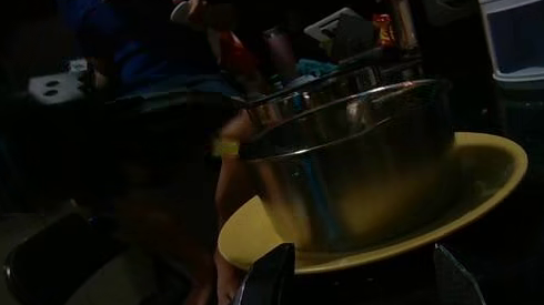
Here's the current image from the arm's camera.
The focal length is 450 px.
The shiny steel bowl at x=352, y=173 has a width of 11.8 centimetres.
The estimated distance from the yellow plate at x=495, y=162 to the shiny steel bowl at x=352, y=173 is 10.0 centimetres.
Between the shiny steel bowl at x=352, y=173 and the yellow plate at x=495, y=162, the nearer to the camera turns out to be the shiny steel bowl.
